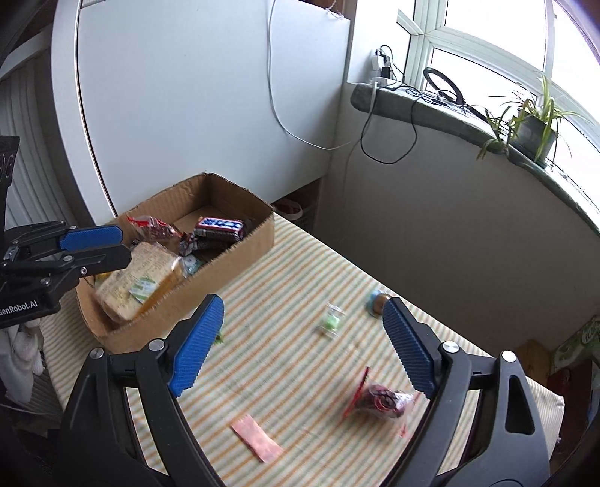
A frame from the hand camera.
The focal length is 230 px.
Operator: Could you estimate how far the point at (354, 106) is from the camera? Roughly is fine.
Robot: Around 0.55 metres.
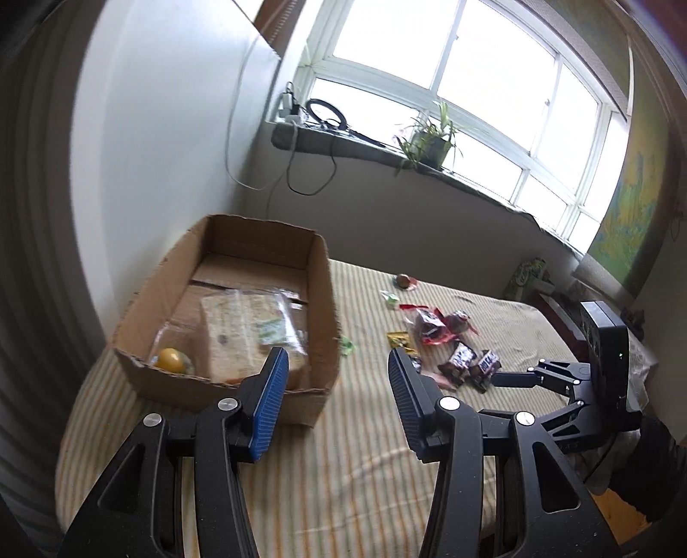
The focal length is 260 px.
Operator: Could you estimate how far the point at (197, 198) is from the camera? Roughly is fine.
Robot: Around 0.38 metres.
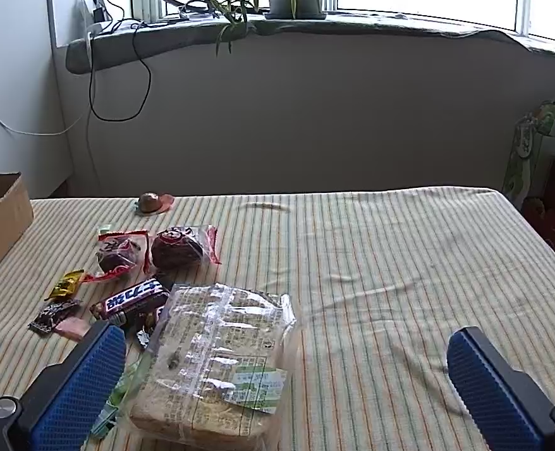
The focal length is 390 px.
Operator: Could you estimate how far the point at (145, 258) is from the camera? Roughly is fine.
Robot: Around 0.35 metres.
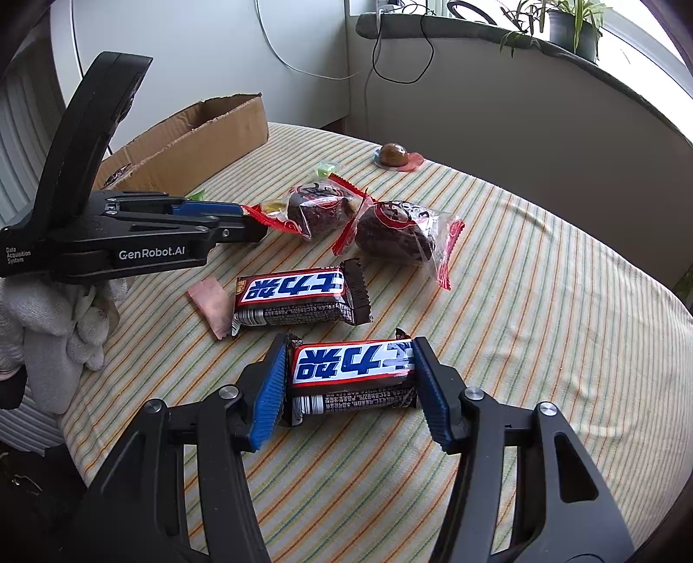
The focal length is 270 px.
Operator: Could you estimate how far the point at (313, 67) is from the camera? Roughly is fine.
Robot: Around 0.50 metres.
